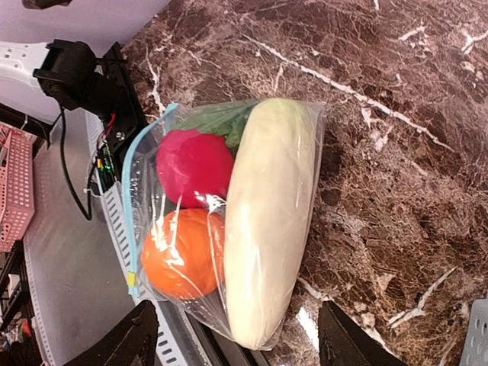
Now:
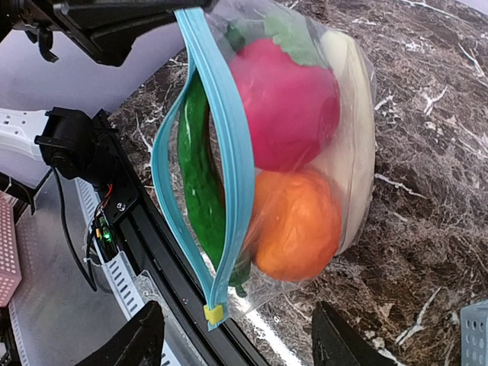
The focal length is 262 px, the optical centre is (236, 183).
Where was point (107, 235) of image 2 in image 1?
[109, 167]
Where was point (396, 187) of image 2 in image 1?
[419, 132]
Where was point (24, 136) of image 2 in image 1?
[23, 69]
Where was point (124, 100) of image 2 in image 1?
[137, 31]
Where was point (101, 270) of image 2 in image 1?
[99, 200]
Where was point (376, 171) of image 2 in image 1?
[395, 109]
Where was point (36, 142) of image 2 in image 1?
[34, 75]
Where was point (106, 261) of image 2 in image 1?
[104, 191]
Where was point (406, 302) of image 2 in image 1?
[409, 277]
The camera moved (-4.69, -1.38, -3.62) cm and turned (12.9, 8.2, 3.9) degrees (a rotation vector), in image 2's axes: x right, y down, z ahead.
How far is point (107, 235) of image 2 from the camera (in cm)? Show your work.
Match in image 1: (109, 167)
Lens distortion: too large to triangulate
Depth: about 37.2 cm
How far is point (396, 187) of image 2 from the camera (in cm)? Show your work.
Match in image 1: (419, 132)
Lens distortion: too large to triangulate
Depth: about 25.0 cm
